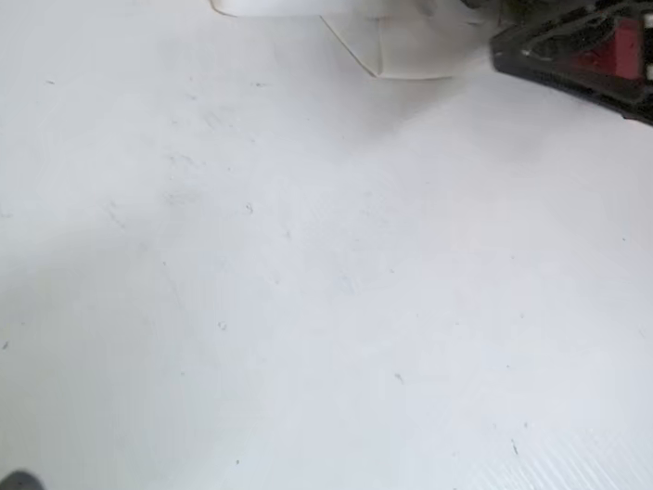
### How far is point (594, 185) from where the picture was taken?
The camera is 16.4 in from point (594, 185).

### I'd like the distance from the camera to point (123, 358).
Roughly 9.5 in.

### How far off is point (253, 98) from whoever took this picture?
I'd say 12.5 in.

### When you look at this photo, can you tell me which of the two, point (326, 214) or point (628, 195), is positioned farther away from the camera that took it?
Farther: point (628, 195)

### Tell which is farther away: point (200, 239) or point (458, 249).
That would be point (458, 249).

### Determine the distance from point (326, 214) to point (628, 195).
roughly 9.7 in

